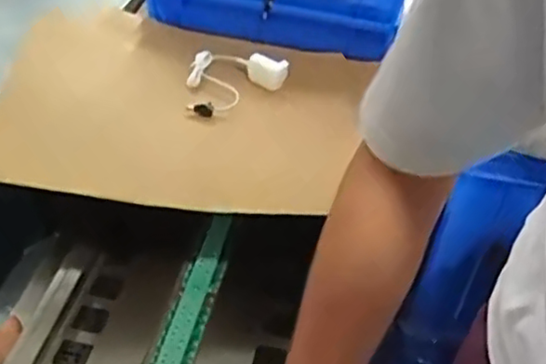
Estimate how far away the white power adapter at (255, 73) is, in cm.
103.2
